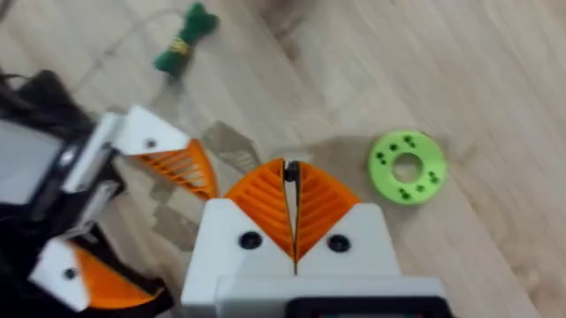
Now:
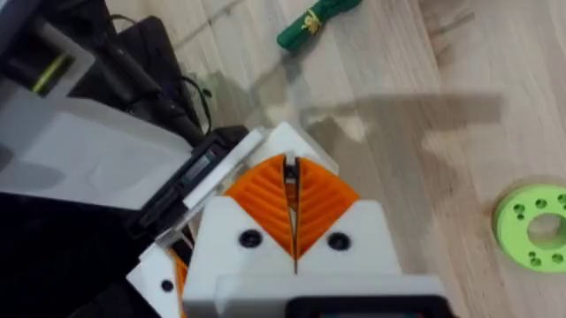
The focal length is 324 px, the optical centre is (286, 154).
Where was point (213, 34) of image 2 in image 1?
[104, 74]
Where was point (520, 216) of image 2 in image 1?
[383, 162]
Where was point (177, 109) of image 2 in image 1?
[53, 123]
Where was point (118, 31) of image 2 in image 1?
[14, 87]
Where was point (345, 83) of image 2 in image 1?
[223, 90]
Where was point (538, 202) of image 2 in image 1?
[392, 148]
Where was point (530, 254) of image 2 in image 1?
[400, 191]
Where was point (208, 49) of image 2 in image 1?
[101, 88]
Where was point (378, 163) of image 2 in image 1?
[266, 150]
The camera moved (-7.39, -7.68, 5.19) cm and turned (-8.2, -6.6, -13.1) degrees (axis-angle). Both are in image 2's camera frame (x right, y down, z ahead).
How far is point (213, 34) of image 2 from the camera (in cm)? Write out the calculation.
Same point in image 1: (104, 74)
Lens distortion: small
With the camera's turn undone = (104, 74) rotated by (8.2, 6.6, 13.1) degrees = (169, -7)
Parallax in x = 169 − 213 = -44 px
Pixels from centre = 169 − 286 = -117 px
Depth = (focal length × move right − pixels from centre × move ahead) / parallax = (324 × (-7.39) − (-117) × 5.19) / (-44) = (-2394.36 − (-607.23)) / (-44) = -1787.13 / (-44) = 40.6 cm
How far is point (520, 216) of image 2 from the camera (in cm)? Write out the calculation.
Same point in image 1: (383, 162)
Lens distortion: small
With the camera's turn undone = (383, 162) rotated by (8.2, 6.6, 13.1) degrees = (426, 142)
Parallax in x = 426 − 520 = -94 px
Pixels from centre = 426 − 286 = 140 px
Depth = (focal length × move right − pixels from centre × move ahead) / parallax = (324 × (-7.39) − 140 × 5.19) / (-94) = (-2394.36 − 726.6) / (-94) = -3120.96 / (-94) = 33.2 cm
